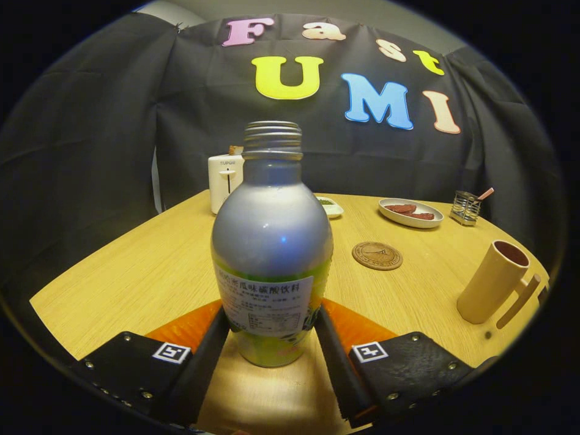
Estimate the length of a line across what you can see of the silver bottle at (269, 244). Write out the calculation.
Actual size ≈ 5.8 cm
Edges: (211, 244), (333, 244)
Size in pixels = 333 - 211 = 122 px
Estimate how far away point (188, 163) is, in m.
0.761
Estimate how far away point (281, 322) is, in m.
0.095
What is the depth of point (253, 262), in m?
0.080
